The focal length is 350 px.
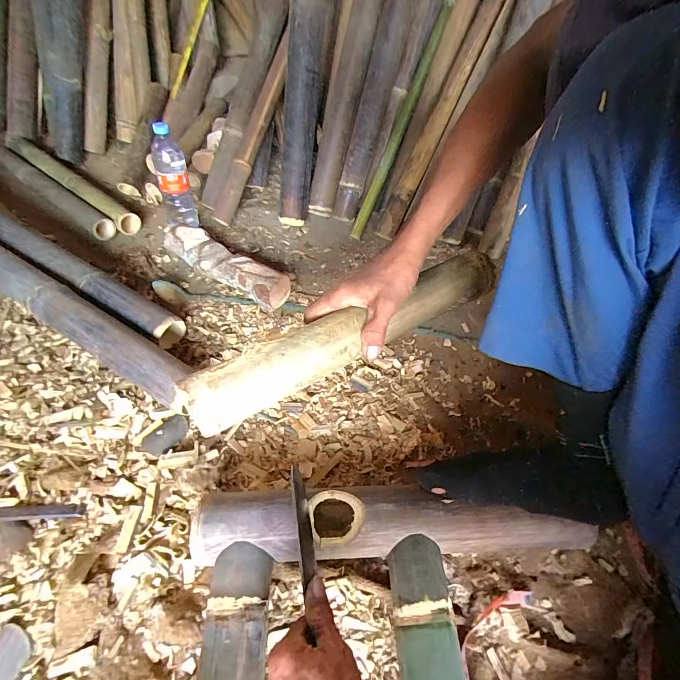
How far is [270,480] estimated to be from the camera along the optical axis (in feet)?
1.687

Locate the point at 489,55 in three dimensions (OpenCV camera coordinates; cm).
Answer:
(32.4, -61.5, 76.5)

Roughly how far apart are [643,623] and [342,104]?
1067 mm

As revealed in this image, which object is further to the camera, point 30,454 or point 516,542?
point 30,454

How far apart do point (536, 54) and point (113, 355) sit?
0.650m

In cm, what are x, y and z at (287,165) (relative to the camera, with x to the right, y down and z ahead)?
(-12.3, -40.6, 82.5)

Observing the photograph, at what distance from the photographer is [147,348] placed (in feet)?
1.828

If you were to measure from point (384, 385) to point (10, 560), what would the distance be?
0.553 meters

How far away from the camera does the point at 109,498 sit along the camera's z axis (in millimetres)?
482

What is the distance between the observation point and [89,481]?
0.495 meters

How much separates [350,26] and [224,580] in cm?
108.1

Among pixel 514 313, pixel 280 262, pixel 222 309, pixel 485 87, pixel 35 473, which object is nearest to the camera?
pixel 514 313

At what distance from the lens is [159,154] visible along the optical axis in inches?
29.96

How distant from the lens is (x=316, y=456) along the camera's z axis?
0.542 meters

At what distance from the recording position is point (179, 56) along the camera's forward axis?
3.504ft

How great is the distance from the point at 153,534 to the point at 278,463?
0.178 m

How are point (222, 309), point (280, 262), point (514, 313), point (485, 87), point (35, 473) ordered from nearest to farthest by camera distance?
1. point (514, 313)
2. point (485, 87)
3. point (35, 473)
4. point (222, 309)
5. point (280, 262)

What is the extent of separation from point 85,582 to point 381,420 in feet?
1.396

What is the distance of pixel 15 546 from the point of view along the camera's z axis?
1.452 ft

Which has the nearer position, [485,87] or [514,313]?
[514,313]

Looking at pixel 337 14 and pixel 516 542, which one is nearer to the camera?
pixel 516 542

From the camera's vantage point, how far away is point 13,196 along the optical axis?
88.0 centimetres

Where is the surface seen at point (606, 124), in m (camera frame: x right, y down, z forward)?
(0.148, -0.120, 0.197)
